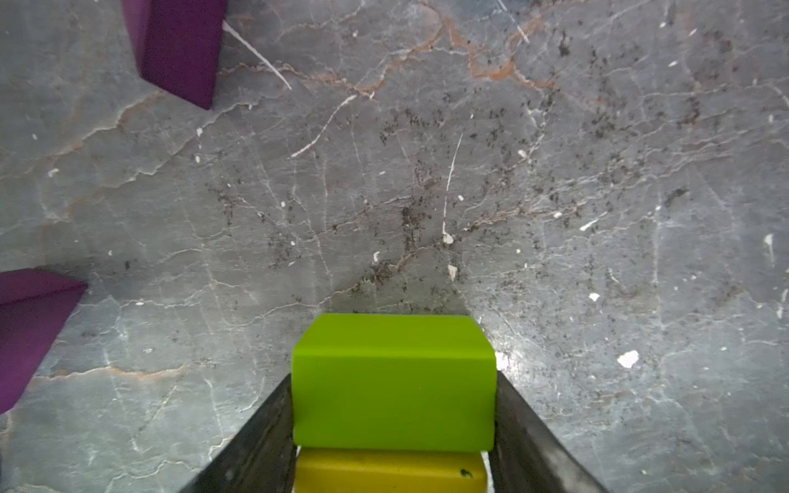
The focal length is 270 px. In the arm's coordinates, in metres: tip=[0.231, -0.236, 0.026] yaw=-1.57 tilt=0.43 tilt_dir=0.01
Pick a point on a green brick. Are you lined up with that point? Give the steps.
Green brick: pixel (393, 383)
Going straight down, the gripper lands at: (393, 391)
Error right in the picture ≈ 0.000 m
Error up in the picture ≈ 0.011 m
Picture right, in the arm's axes = (cos(yaw), sin(yaw)) = (cos(-1.57), sin(-1.57)) = (0.001, -1.000)
Picture up, in the arm's axes = (-sin(yaw), cos(yaw)) = (1.000, 0.001)
Move = error right × picture right + error up × picture up = 0.000 × (0.001, -1.000) + 0.011 × (1.000, 0.001) = (0.011, 0.000) m
Target = tip + move = (0.231, -0.236) + (0.011, 0.000) = (0.242, -0.236) m
Length of the move = √(0.011² + 0.000²) = 0.011 m
Lined up (within 0.02 m)? 0.011 < 0.02, so yes
